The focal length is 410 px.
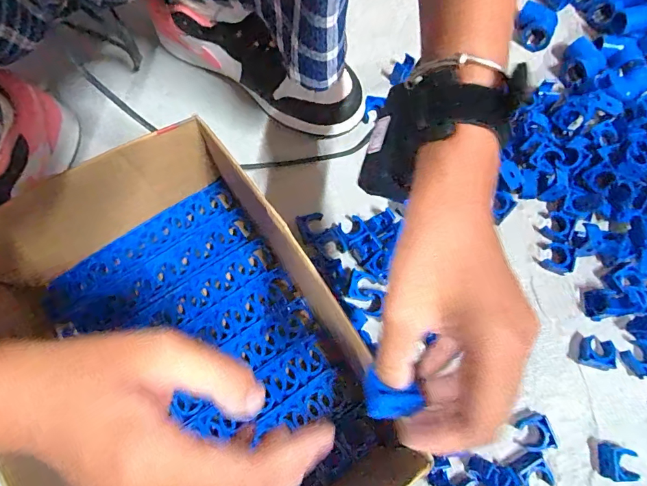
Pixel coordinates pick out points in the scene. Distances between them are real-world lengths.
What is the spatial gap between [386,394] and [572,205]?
0.32 meters

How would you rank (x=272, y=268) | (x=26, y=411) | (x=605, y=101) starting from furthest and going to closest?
(x=605, y=101) → (x=272, y=268) → (x=26, y=411)

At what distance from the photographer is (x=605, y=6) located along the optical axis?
18.91 inches

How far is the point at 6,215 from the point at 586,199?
0.51 metres

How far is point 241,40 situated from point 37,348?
1.043ft

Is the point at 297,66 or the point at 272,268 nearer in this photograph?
the point at 297,66

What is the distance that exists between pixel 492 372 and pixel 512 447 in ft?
0.78

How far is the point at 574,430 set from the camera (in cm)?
37.3

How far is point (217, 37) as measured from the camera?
1.268ft

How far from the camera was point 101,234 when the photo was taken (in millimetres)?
380

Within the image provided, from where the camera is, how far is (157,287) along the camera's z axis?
0.38 meters

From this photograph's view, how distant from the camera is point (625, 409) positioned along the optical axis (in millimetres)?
375

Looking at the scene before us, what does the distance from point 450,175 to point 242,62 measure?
28.7 centimetres

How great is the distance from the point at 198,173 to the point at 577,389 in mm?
402

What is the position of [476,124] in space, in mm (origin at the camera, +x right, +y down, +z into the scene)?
(74, -58, 201)

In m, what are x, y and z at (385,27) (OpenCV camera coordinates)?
(0.079, -0.273, 0.524)

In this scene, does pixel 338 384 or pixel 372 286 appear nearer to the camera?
pixel 338 384

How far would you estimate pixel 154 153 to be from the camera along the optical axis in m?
0.33

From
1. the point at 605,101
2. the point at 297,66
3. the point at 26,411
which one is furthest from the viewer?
the point at 605,101

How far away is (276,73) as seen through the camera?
15.87 inches

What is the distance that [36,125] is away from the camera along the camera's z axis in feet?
1.23

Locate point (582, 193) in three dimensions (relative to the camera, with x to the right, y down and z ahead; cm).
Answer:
(25.9, -4.9, 41.3)
